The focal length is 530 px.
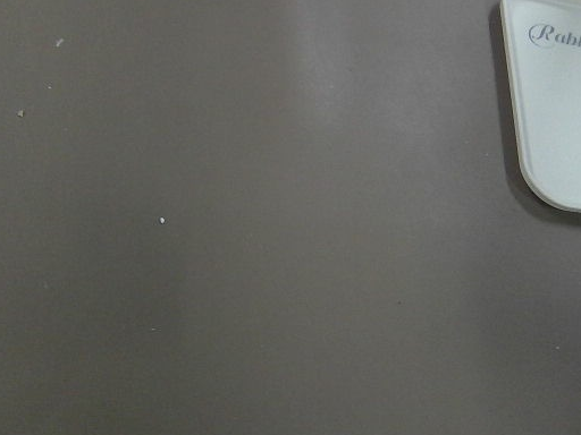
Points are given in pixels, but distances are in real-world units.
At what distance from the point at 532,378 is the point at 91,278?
0.283 m

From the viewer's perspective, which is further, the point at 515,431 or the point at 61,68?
the point at 61,68

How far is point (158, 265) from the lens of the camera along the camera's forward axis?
1.093 feet

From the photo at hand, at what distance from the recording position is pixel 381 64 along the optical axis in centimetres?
40.2

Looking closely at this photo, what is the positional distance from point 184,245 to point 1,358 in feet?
0.387

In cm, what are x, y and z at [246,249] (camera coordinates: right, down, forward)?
(-2.8, 2.1, 34.2)

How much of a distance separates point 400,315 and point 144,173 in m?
0.190

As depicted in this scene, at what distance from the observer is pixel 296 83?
15.27 inches

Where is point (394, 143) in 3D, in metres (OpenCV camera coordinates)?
(0.076, -0.054, 0.380)

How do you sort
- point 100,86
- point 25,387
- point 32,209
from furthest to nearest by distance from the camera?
point 100,86 > point 32,209 > point 25,387

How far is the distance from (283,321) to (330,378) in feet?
0.147

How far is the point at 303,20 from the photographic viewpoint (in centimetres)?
40.7

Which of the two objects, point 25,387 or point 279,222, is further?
point 279,222

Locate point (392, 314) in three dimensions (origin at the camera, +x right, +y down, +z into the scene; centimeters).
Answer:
(6.5, 6.2, 33.8)

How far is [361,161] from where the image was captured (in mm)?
372

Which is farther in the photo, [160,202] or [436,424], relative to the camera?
[160,202]

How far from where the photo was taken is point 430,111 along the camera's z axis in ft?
1.289

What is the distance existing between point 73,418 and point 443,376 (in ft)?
0.713

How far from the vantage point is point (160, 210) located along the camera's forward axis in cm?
34.5

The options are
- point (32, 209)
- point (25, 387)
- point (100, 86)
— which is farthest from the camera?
point (100, 86)

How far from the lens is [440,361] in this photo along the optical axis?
332mm

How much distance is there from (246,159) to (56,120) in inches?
5.06

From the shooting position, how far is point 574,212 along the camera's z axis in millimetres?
379
